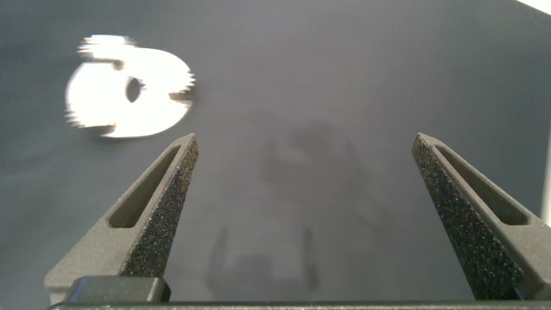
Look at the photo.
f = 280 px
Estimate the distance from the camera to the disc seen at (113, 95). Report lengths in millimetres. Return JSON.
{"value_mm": 382}
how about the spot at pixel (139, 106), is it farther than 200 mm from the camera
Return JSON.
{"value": true}
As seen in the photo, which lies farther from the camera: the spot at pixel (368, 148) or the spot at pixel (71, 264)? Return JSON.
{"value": "spot at pixel (368, 148)"}
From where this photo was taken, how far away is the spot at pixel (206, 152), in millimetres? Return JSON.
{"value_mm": 372}
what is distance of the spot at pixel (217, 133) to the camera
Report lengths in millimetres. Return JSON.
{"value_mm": 382}
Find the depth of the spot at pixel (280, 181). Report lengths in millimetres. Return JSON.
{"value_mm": 371}
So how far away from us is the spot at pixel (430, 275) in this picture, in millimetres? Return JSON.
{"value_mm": 351}
